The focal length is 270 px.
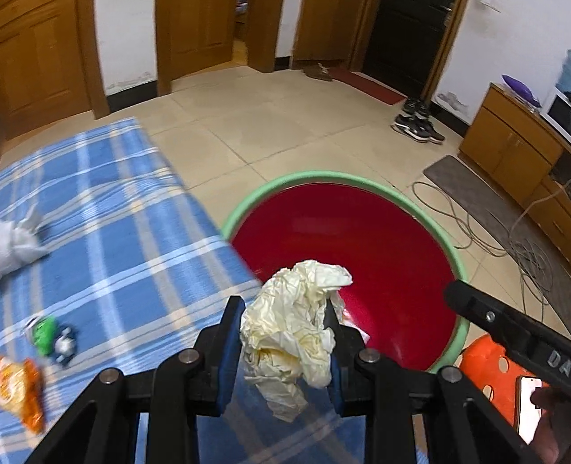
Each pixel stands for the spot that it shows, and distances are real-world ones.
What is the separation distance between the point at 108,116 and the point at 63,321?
67.10 inches

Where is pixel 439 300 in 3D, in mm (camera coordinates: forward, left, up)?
(249, -162, -72)

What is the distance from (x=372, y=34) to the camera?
209.6 cm

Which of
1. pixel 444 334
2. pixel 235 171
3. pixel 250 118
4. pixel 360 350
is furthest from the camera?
pixel 250 118

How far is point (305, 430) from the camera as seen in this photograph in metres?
0.130

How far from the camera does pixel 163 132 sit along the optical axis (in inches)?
49.23

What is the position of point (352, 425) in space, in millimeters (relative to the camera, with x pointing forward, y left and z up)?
(133, -41, -118)

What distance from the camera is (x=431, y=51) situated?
1.731 meters

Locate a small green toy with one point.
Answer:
(46,333)

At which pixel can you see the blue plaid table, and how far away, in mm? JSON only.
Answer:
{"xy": [108, 229], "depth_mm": 198}

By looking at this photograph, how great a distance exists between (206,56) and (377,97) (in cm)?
143.8

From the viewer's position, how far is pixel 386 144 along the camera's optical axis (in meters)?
1.446

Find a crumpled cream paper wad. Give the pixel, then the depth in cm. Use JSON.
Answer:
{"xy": [293, 335], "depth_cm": 8.7}

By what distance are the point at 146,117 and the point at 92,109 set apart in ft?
1.712

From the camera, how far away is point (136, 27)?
1.064 meters

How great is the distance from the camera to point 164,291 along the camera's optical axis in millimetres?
174

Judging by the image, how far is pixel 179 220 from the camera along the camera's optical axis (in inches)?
8.47

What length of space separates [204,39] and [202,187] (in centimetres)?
154.7

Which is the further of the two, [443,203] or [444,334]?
[443,203]

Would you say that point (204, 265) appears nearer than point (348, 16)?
Yes

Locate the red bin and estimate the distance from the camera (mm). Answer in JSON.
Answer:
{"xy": [375, 251], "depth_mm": 352}
